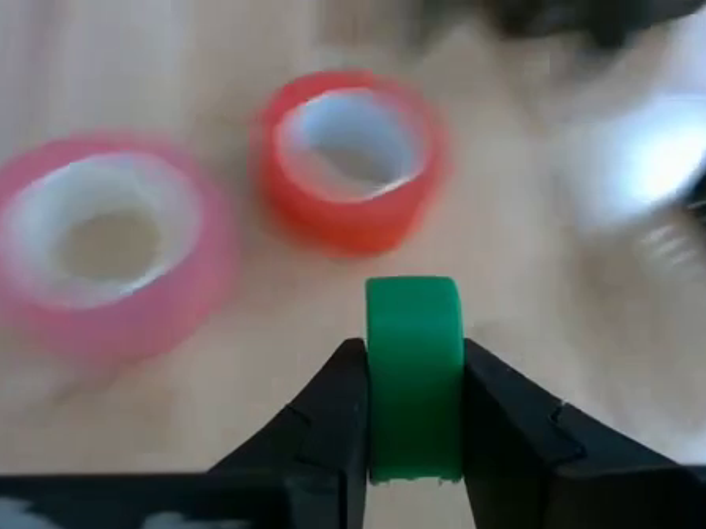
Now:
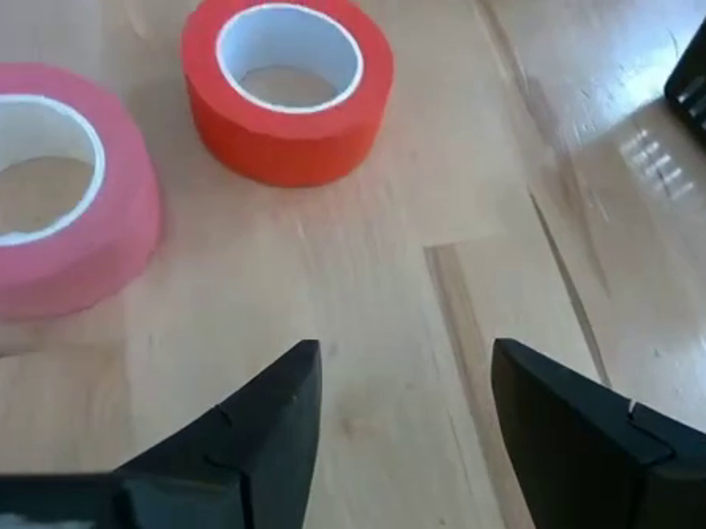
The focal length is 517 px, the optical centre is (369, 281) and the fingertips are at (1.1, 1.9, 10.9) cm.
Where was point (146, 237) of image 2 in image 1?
[211, 293]
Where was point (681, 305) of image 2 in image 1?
[698, 395]
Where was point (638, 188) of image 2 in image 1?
[656, 281]
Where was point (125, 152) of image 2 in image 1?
[200, 218]
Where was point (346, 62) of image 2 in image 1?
[404, 152]
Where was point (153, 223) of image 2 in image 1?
[218, 280]
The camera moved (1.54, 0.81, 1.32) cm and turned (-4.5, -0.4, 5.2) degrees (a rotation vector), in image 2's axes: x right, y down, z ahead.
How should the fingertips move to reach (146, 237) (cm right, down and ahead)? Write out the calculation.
Same point in image 1: (211, 293)
Lens distortion: small
Without the rotation = (211, 293) rotated by (4.5, 0.4, -5.2) degrees = (215, 267)
Disparity in x = 215 - 146 = 69 px
Pixels from centre = 215 - 369 = -154 px
Depth = (focal length * move right - pixels from centre * move ahead) / disparity = (517 * 1.54 - (-154) * 1.32) / 69 = (796.18 - (-203.28)) / 69 = 999.46 / 69 = 14.5 cm
Right of the camera = (x - centre x) * depth / focal length = (146 - 369) * 14.5 / 517 = -6.3 cm
Down from the camera = (y - centre y) * depth / focal length = (237 - 281) * 14.5 / 517 = -1.2 cm
From the fingertips = (right, down, depth) - fingertips = (-6.3, -1.2, 14.5) - (1.1, 1.9, 10.9) = (-7.4, -3.1, 3.6) cm
If I closed now, would that point be between the fingertips? no
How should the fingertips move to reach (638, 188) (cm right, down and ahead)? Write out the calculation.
Same point in image 1: (656, 281)
Lens distortion: small
Without the rotation = (656, 281) rotated by (4.5, 0.4, -5.2) degrees = (659, 214)
Disparity in y = 214 - 188 = 26 px
Pixels from centre = 214 - 281 = -67 px
Depth = (focal length * move down - pixels from centre * move ahead) / disparity = (517 * 0.81 - (-67) * 1.32) / 26 = (418.77 - (-88.44)) / 26 = 507.21 / 26 = 19.5 cm
Right of the camera: about 10.3 cm
Down from the camera: about -3.5 cm
From the fingertips = (right, down, depth) - fingertips = (10.3, -3.5, 19.5) - (1.1, 1.9, 10.9) = (9.2, -5.4, 8.6) cm
If I closed now, would that point be between the fingertips? no
